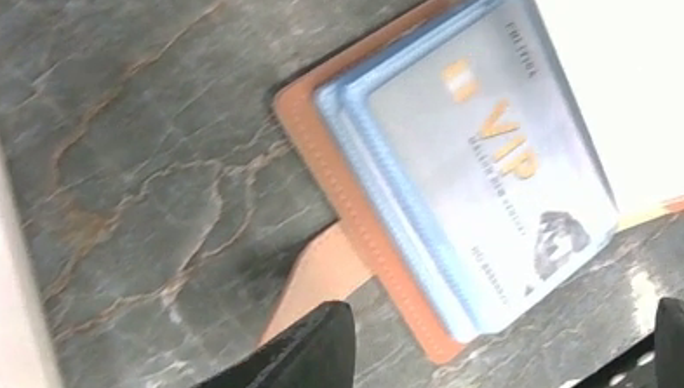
Query: Find the depth of point (677, 199).
Result: 24.9 centimetres or so.
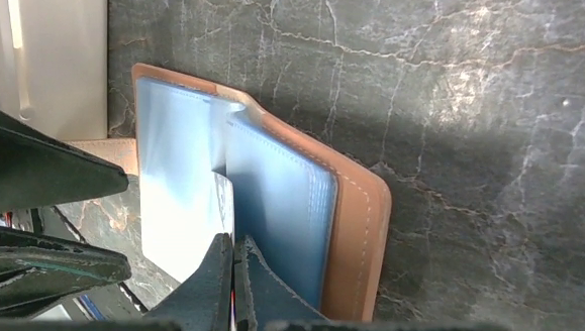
Query: Find the depth of point (509, 88).
Result: 10.5 centimetres or so.
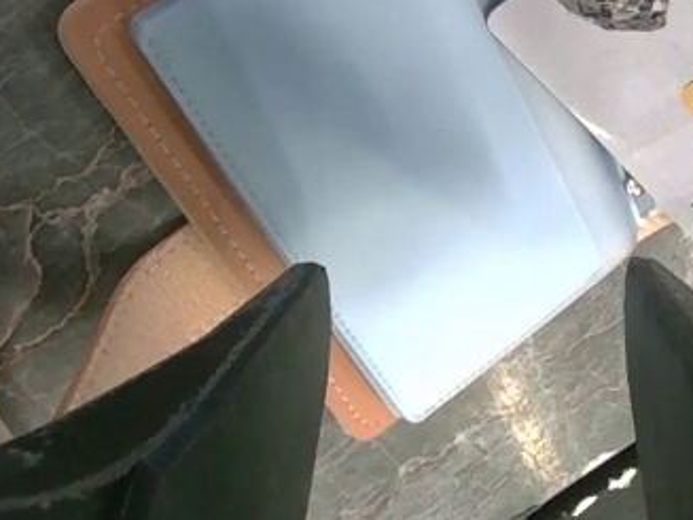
Query: Find the depth of point (516, 158).
Result: 16.9 centimetres or so.
